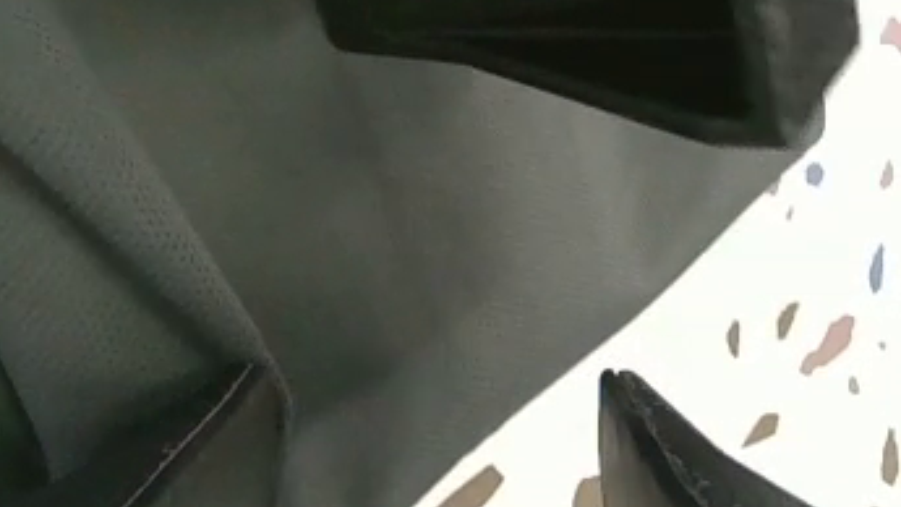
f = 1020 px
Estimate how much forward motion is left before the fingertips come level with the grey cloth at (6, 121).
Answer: 0.6in
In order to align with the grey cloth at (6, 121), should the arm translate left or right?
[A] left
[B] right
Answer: A
